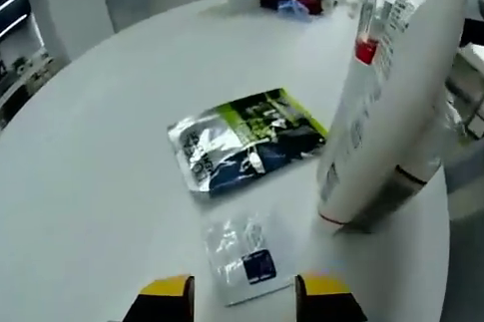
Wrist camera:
<question>what is distance between the white round table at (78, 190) and the dark blue label at (246, 259)
[millimetres] Roughly is fine. Digits only.</question>
<answer>205</answer>
<question>How far is the white round table from me, looking through this camera, in millimetres? Roughly is fine. Digits only.</question>
<answer>196</answer>
<question>I need the width of the dark blue label. [millimetres] Roughly is fine. Digits only.</question>
<answer>22</answer>
